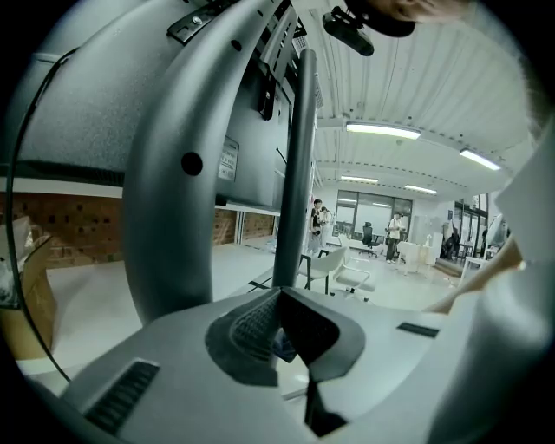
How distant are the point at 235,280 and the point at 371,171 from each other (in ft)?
13.97

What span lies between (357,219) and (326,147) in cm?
311.6

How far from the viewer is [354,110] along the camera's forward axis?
153.8cm

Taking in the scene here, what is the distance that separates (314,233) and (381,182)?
3.32 m

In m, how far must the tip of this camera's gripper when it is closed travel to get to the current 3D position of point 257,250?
1.32

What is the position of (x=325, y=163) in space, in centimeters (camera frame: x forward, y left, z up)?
(366.7, -146.0, 182.5)

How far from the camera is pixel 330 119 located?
185.4 cm

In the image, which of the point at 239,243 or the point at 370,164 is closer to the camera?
the point at 239,243

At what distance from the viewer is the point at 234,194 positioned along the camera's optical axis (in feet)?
0.59

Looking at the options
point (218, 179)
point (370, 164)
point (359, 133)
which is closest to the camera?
point (218, 179)

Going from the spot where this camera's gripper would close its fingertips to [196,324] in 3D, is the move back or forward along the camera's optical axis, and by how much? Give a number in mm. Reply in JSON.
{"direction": "back", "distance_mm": 57}

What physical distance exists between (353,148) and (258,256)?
127.67 inches

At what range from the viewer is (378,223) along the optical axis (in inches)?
169.08

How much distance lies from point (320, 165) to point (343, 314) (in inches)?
169.08

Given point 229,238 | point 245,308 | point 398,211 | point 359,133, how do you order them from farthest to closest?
point 398,211, point 359,133, point 229,238, point 245,308

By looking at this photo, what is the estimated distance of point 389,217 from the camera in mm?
4115

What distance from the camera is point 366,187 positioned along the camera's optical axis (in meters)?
4.48

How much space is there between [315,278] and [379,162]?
3618 millimetres

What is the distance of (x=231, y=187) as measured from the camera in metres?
0.17

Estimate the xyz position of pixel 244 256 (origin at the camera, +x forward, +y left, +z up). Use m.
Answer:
(1.154, 0.296, -0.301)

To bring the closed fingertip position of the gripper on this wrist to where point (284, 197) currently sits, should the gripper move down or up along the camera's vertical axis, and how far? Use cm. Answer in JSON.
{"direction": "up", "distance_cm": 10.0}

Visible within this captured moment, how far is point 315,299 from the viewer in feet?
0.28

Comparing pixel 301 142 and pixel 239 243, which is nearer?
pixel 301 142

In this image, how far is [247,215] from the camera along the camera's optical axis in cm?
165.7

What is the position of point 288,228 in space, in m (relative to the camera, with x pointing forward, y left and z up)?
(0.232, -0.019, -0.009)

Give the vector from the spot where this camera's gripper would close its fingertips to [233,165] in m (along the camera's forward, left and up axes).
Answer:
(0.063, 0.070, 0.136)
